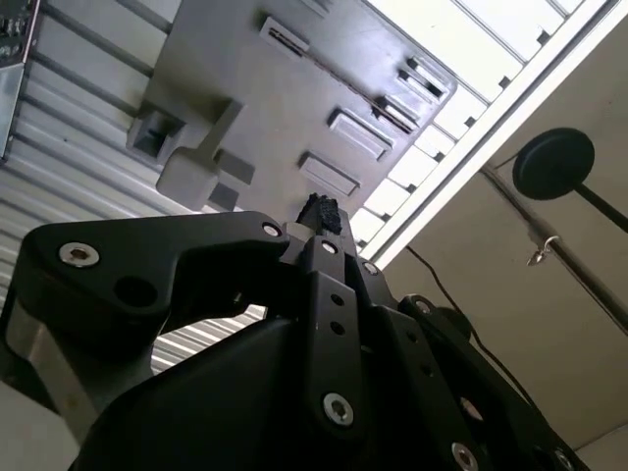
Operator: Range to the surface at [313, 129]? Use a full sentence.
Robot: The surface at [313, 129] is at a depth of 0.340 m.
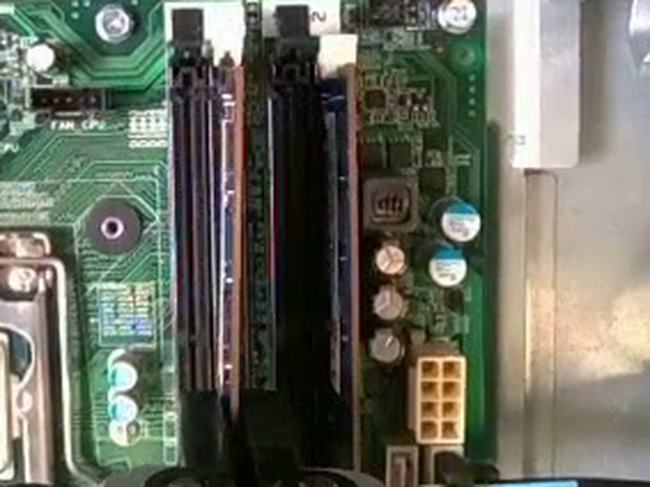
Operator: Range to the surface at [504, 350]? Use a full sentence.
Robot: The surface at [504, 350] is at a depth of 0.221 m.
